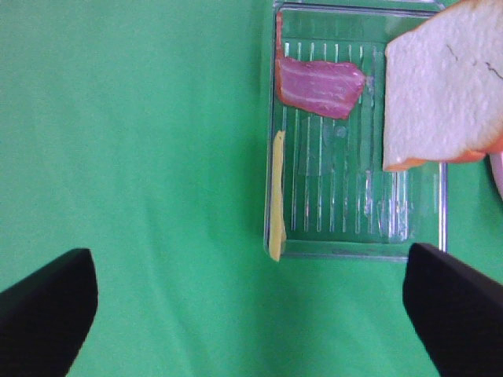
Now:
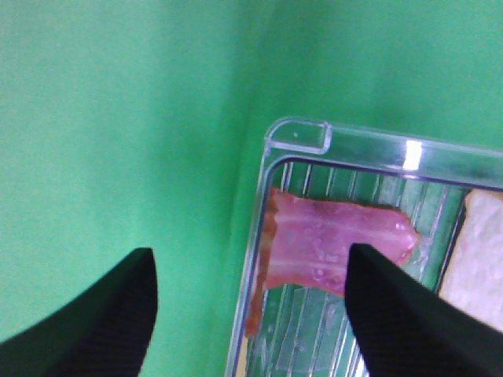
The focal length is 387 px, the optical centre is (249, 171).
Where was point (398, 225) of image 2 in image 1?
[353, 72]
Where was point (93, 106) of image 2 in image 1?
[184, 22]
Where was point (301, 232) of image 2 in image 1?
[299, 79]
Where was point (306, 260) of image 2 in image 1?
[305, 96]
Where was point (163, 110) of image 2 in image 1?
[219, 22]
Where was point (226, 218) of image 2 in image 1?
[257, 79]
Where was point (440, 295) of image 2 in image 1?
[385, 108]
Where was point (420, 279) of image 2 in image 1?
[374, 106]
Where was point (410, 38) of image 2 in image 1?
out of view
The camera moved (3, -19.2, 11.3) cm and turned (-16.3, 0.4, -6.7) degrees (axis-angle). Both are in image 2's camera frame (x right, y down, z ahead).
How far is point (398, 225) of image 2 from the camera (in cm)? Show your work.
Match in image 1: (353, 72)
Lens distortion: small
With the camera's turn undone = (353, 72) rotated by (16.3, -0.4, 6.7) degrees = (381, -43)
Parallax in y = -43 - 225 = -268 px
Pixels from centre = -43 - 171 = -214 px
Depth = (focal length * move down - pixels from centre * move ahead) / parallax = (387 * (-19.2) - (-214) * 11.3) / (-268) = (-7430.4 - (-2418.2)) / (-268) = -5012.2 / (-268) = 18.7 cm
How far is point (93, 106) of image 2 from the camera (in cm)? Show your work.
Match in image 1: (184, 22)
Lens distortion: small
With the camera's turn undone = (184, 22) rotated by (16.3, -0.4, 6.7) degrees = (198, -133)
Parallax in y = -133 - 106 = -239 px
Pixels from centre = -133 - 171 = -304 px
Depth = (focal length * move down - pixels from centre * move ahead) / parallax = (387 * (-19.2) - (-304) * 11.3) / (-239) = (-7430.4 - (-3435.2)) / (-239) = -3995.2 / (-239) = 16.7 cm
